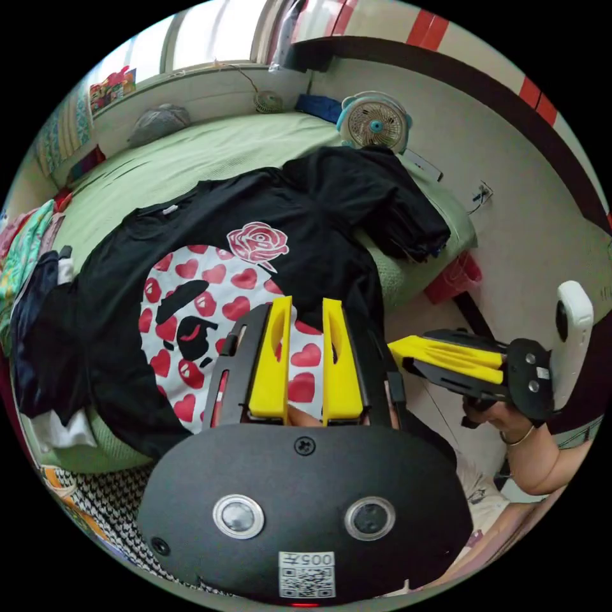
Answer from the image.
Input: Work out how far the black t-shirt at <210, 254> is from the camera's viewpoint. Answer in millimetres. Roughly is fine.
Output: About 265 mm
Input: What distance is the surface at <338, 274> from the camera at (millimetres)? Roughly is fine.
Output: About 285 mm
Input: Estimate how far from the lens the surface at <329, 165> is. Answer in millimetres. Roughly is fine.
Output: About 320 mm
